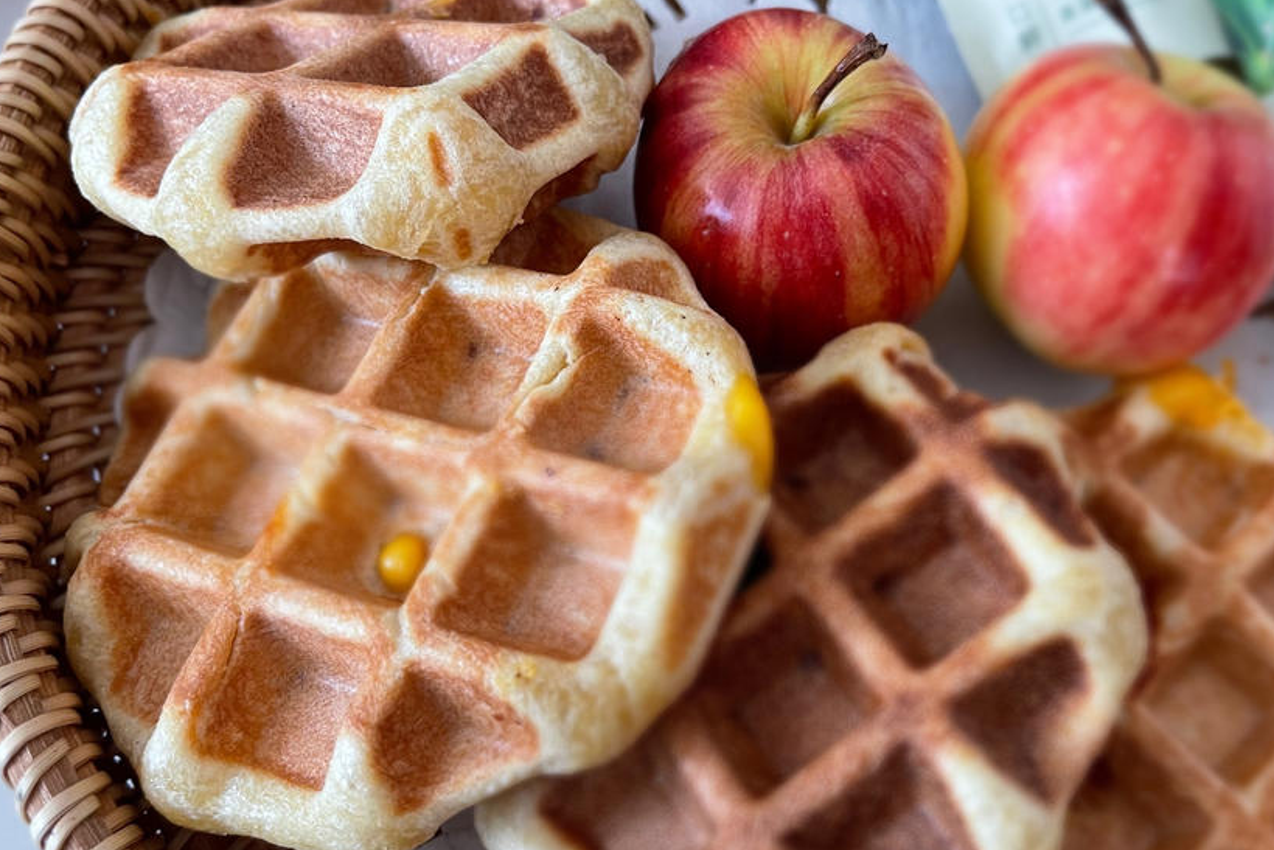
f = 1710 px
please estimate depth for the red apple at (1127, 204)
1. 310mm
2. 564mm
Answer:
1.
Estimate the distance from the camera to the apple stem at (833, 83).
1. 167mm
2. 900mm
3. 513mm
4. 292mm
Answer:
4.
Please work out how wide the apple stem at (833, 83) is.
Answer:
3mm.
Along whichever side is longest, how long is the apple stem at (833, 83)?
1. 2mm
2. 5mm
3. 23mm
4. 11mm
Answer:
3.
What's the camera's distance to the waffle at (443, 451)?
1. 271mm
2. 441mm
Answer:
1.
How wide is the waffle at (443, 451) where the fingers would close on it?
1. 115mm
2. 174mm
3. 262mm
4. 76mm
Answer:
1.
